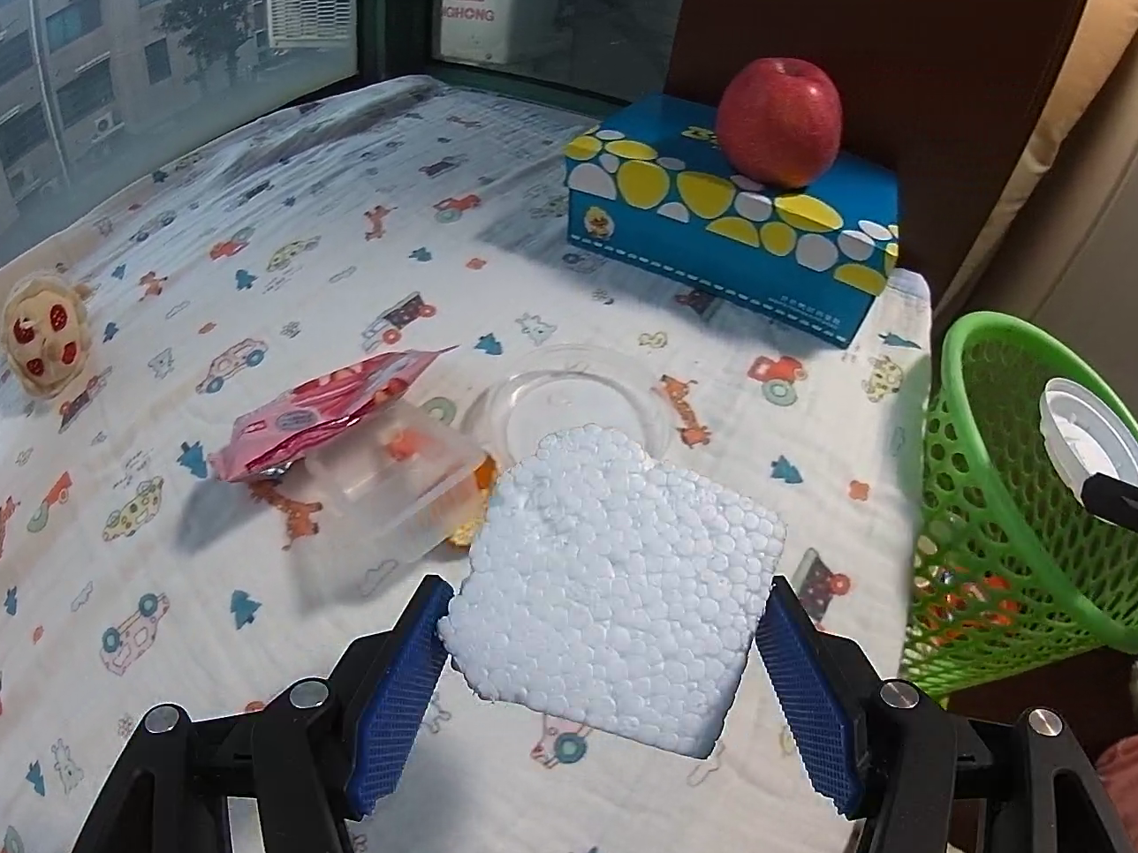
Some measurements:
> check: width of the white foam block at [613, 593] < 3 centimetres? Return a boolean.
False
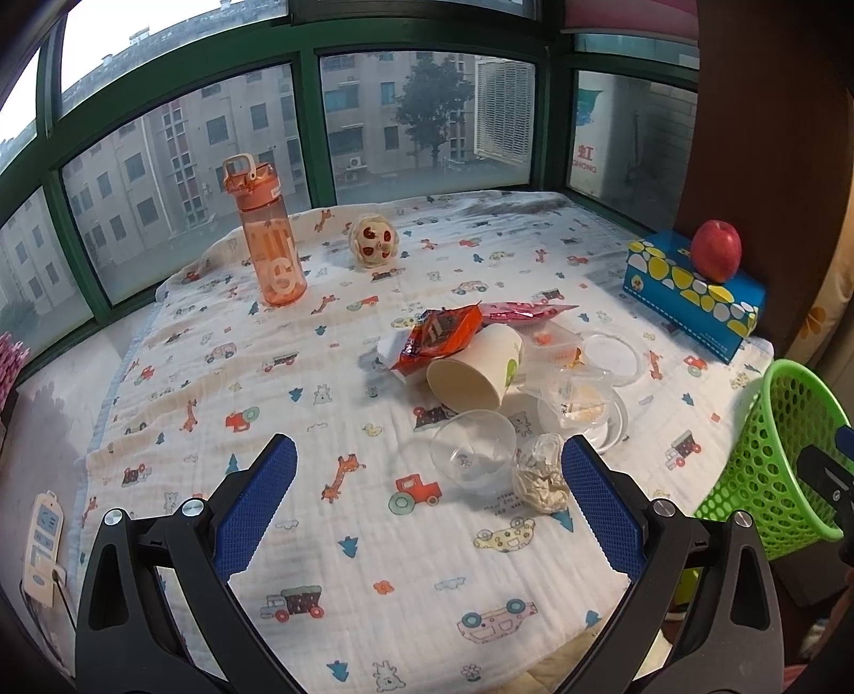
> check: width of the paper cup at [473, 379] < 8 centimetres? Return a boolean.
True
